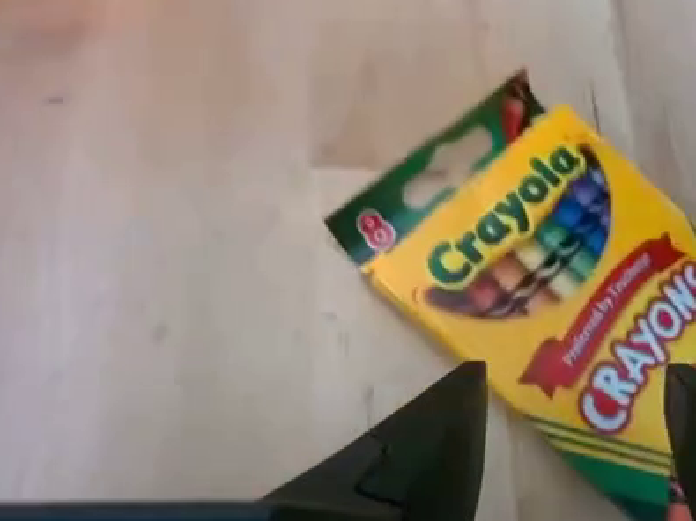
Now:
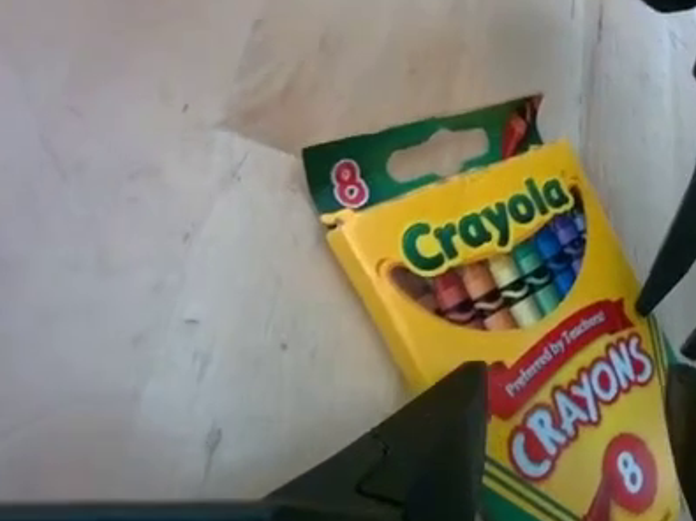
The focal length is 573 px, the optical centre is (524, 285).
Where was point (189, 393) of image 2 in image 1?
[342, 366]
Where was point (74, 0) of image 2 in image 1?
[193, 113]
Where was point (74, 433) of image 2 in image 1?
[277, 408]
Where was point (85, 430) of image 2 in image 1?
[283, 404]
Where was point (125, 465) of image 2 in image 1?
[314, 423]
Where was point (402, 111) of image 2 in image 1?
[446, 102]
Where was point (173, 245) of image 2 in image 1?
[303, 264]
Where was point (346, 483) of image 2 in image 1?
on the gripper
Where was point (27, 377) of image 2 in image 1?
[239, 377]
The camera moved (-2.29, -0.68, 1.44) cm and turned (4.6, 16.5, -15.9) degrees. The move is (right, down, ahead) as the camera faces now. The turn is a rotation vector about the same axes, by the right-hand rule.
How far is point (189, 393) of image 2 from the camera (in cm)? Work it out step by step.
Match in image 1: (342, 366)
Lens distortion: small
With the camera's turn undone = (342, 366) rotated by (-4.6, -16.5, 15.9) degrees = (108, 342)
Disparity in x = 108 - 189 = -81 px
Pixels from centre = 108 - 524 = -416 px
Depth = (focal length * move right - pixels from centre * move ahead) / disparity = (573 * (-2.29) - (-416) * 1.44) / (-81) = (-1312.17 - (-599.04)) / (-81) = -713.13 / (-81) = 8.8 cm
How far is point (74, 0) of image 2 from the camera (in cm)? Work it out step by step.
Match in image 1: (193, 113)
Lens distortion: small
With the camera's turn undone = (193, 113) rotated by (-4.6, -16.5, 15.9) degrees = (13, 3)
Disparity in x = 13 - 74 = -61 px
Pixels from centre = 13 - 524 = -511 px
Depth = (focal length * move right - pixels from centre * move ahead) / disparity = (573 * (-2.29) - (-511) * 1.44) / (-61) = (-1312.17 - (-735.84)) / (-61) = -576.33 / (-61) = 9.4 cm
